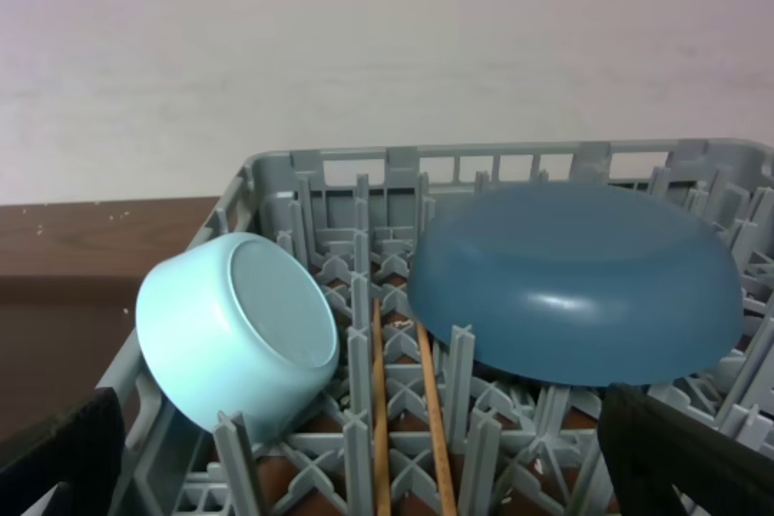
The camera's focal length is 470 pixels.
**Question:** Looking at the light-blue cup, how wide is it? (Unit: cm)
**Answer:** 10.5 centimeters

**Question:** Please report the distance between the lens and the large blue bowl. (Unit: cm)
**Answer:** 23.6 centimeters

**Question:** Need depth of the light-blue cup from the camera. (Unit: cm)
**Answer:** 21.6 centimeters

**Question:** Please determine how far apart the large blue bowl @ x=585, y=274 and the light-blue cup @ x=238, y=336 are. (Unit: cm)
**Answer:** 17.4 centimeters

